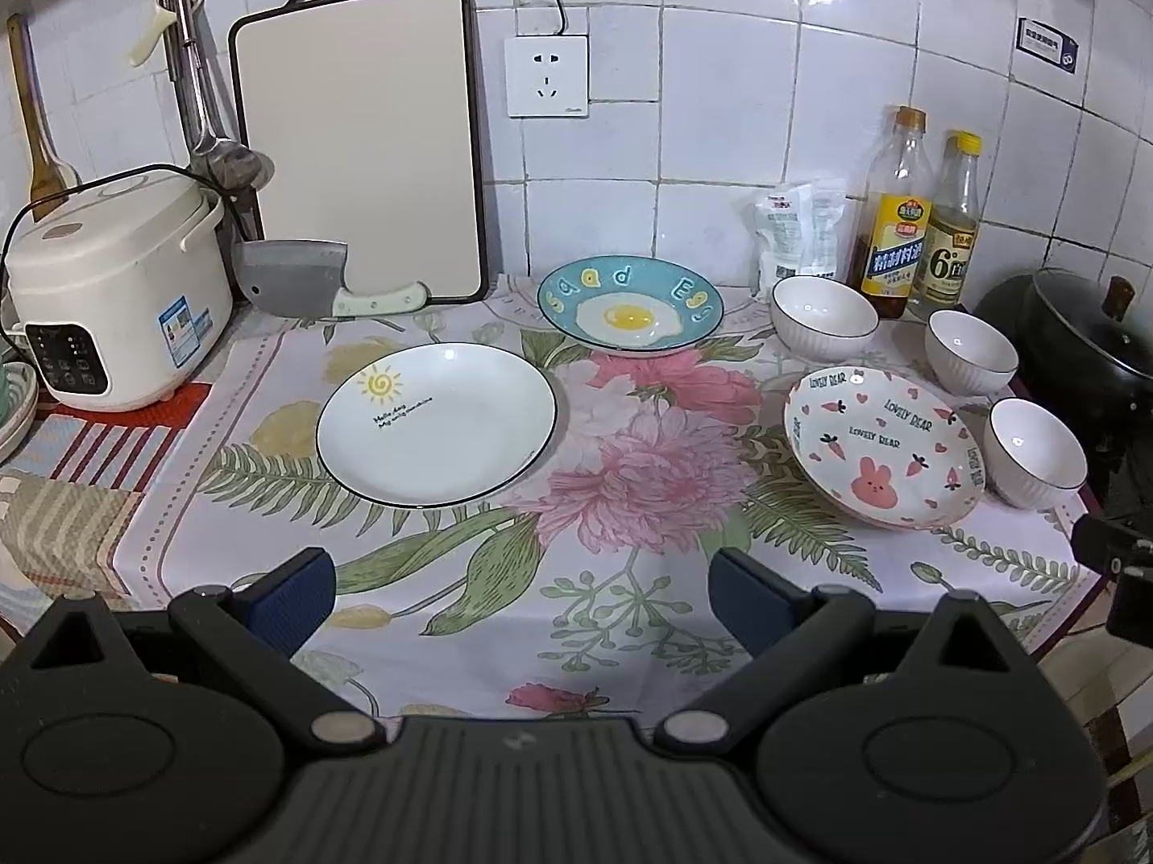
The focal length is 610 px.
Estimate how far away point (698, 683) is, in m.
0.433
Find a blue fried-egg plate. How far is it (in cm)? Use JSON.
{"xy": [628, 304], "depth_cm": 67.7}
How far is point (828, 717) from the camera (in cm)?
5.7
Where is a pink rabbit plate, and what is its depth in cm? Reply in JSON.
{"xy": [882, 456], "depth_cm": 49.4}
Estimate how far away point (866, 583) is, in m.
0.410
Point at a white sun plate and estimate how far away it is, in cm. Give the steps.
Location: (438, 423)
Opposite edges: (315, 437), (559, 413)
Size in the image = √((559 − 315)² + (437 − 413)²) = 245 px
Actual size ≈ 22.3 cm
Depth = focal length × actual size / size in the image = 610 × 22.3 / 245 = 55.5 cm
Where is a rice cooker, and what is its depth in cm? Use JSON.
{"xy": [118, 287], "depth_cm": 48.8}
